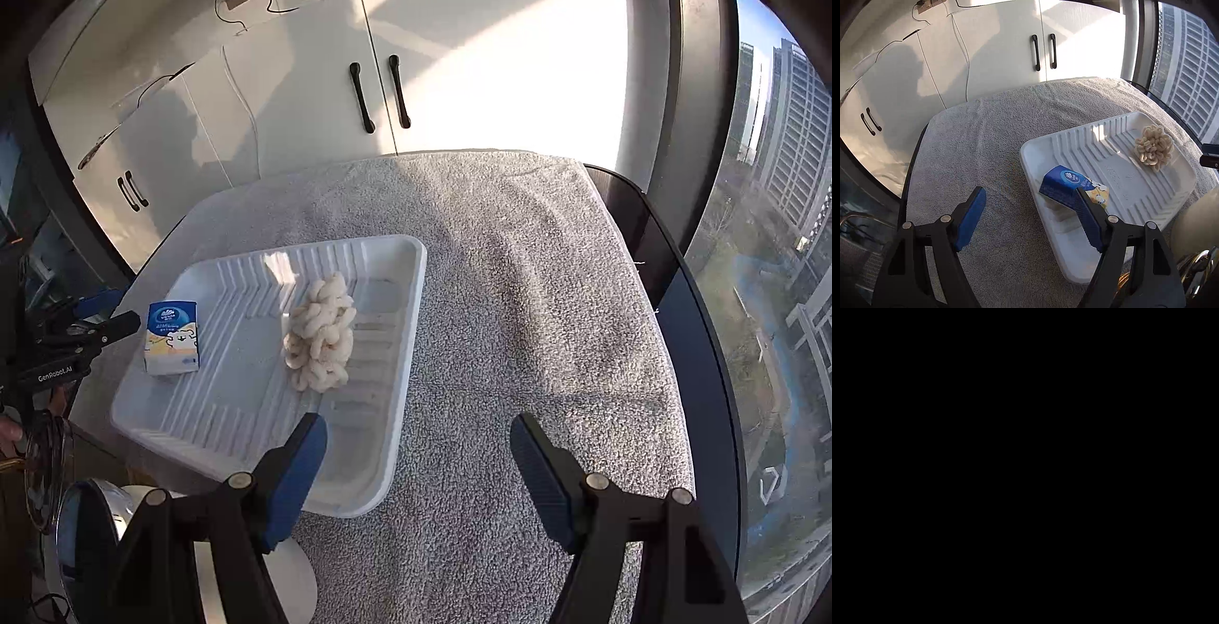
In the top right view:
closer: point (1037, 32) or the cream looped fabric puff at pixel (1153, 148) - The cream looped fabric puff at pixel (1153, 148).
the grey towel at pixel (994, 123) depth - 300 millimetres.
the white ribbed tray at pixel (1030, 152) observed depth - 205 millimetres.
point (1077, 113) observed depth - 293 millimetres.
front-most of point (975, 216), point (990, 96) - Point (975, 216).
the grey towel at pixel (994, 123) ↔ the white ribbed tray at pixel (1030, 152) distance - 134 millimetres.
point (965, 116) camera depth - 338 millimetres.
